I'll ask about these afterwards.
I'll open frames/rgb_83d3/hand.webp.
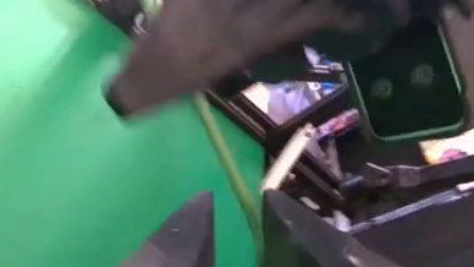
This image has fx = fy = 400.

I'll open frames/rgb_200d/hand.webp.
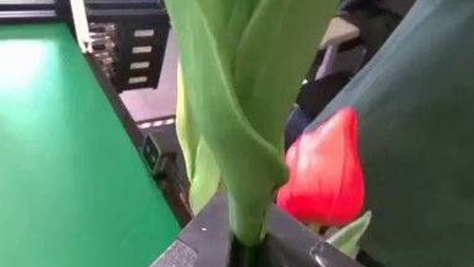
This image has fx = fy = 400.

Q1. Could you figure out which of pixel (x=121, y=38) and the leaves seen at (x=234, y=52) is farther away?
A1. pixel (x=121, y=38)

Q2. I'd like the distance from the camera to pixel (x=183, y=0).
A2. 7.7 centimeters

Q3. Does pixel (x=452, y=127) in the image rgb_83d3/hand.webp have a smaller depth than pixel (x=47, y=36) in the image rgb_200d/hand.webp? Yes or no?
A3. yes

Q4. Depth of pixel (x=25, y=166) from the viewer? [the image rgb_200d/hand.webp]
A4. 48.1 centimeters

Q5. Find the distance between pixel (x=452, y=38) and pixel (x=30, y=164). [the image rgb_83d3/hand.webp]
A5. 39.1 centimeters

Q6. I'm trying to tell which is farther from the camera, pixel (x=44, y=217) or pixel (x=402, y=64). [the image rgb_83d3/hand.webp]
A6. pixel (x=44, y=217)

